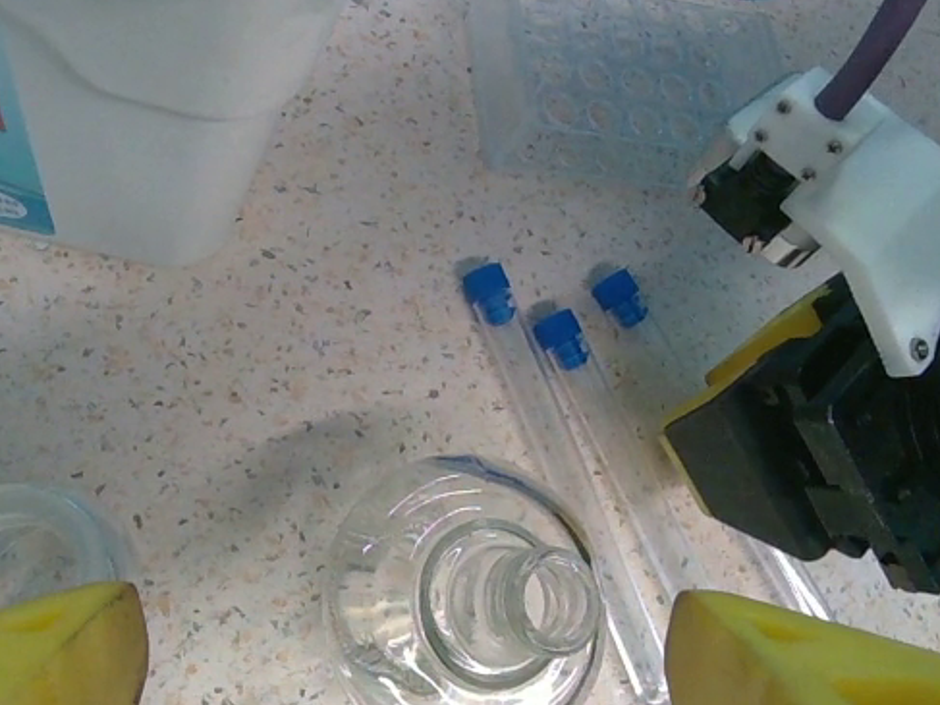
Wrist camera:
Compared with the white bin at x=126, y=35, is the blue lid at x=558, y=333 on the right or the left in the picture?
[a] right
[b] left
a
Should the gripper move down or up in the image to stay away from the white bin at x=126, y=35?
[a] down
[b] up
a
camera-relative depth of the blue lid versus the white bin at x=126, y=35: farther or closer?
[a] farther
[b] closer
a
Which direction in the image, down or up, should the blue lid be moved toward the white bin at x=126, y=35?
[a] down
[b] up
b
